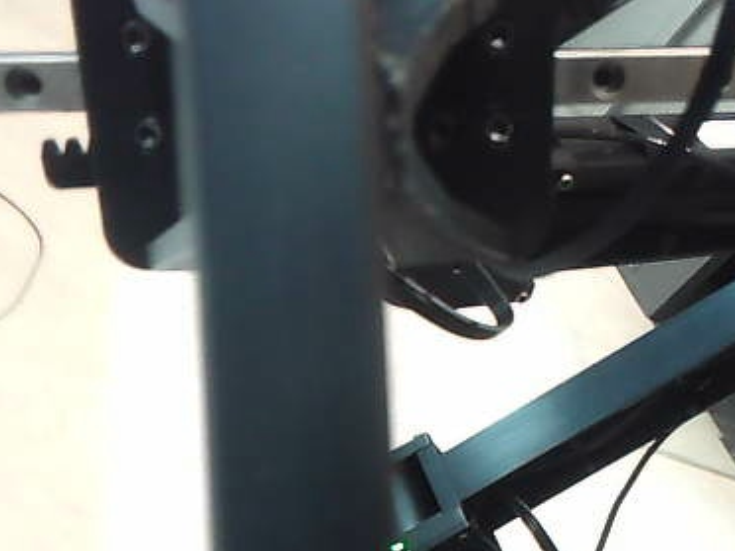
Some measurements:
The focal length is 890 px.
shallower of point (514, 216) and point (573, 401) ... point (514, 216)
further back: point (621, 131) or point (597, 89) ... point (621, 131)
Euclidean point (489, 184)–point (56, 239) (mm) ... 1919
